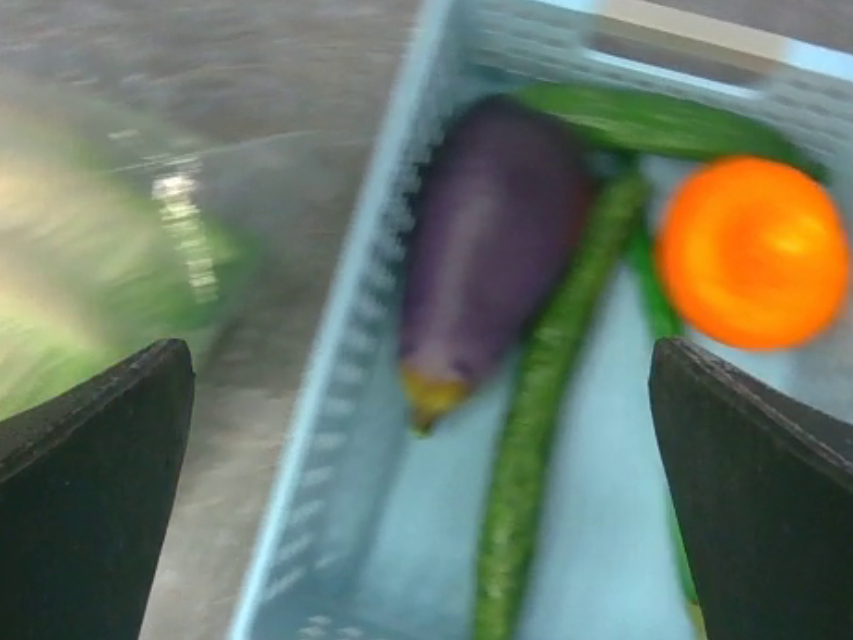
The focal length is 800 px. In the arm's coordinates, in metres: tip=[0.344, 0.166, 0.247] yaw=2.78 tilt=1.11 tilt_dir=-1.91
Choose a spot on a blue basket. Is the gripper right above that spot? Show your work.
Blue basket: at (354, 611)
Where the gripper would land: (443, 399)
Gap right in the picture ≈ -0.042 m
Gap up in the picture ≈ -0.093 m
Picture right, in the arm's axes = (cos(yaw), sin(yaw)) = (cos(2.78), sin(2.78)) = (-0.935, 0.354)
Picture up, in the arm's axes = (-sin(yaw), cos(yaw)) = (-0.354, -0.935)
Move = gap right · picture right + gap up · picture up = -0.042 · (-0.935, 0.354) + (-0.093) · (-0.354, -0.935) = (0.072, 0.072) m
New position = tip + move = (0.344, 0.166) + (0.072, 0.072) = (0.416, 0.238) m
Length of the move = √(0.072² + 0.072²) = 0.102 m
Lined up (within 0.02 m)? 0.102 ≥ 0.02, so no
